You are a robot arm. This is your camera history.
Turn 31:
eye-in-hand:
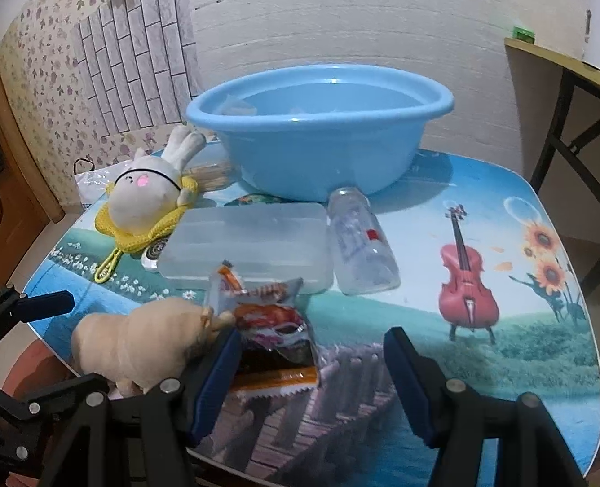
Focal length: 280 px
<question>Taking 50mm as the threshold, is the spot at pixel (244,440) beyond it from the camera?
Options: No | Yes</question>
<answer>Yes</answer>
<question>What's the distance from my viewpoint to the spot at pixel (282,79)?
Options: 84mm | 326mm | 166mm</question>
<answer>326mm</answer>
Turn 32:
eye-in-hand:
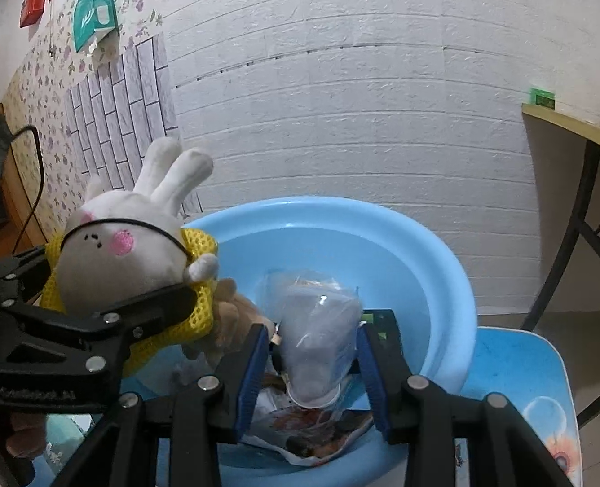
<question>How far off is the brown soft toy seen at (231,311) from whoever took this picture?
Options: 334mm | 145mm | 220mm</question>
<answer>145mm</answer>
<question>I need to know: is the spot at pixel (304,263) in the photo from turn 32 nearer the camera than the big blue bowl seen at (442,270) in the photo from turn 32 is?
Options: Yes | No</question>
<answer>No</answer>
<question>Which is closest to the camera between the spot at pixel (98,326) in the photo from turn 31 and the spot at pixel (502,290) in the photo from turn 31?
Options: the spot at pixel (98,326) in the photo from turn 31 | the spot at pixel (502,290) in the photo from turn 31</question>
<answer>the spot at pixel (98,326) in the photo from turn 31</answer>
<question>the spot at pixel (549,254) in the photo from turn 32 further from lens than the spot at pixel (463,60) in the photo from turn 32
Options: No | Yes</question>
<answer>Yes</answer>
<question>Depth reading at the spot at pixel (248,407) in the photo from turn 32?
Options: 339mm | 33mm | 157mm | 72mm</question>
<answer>72mm</answer>
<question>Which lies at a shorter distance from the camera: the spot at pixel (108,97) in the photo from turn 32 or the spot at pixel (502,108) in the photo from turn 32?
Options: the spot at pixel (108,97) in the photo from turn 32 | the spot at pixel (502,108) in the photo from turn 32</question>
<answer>the spot at pixel (502,108) in the photo from turn 32</answer>
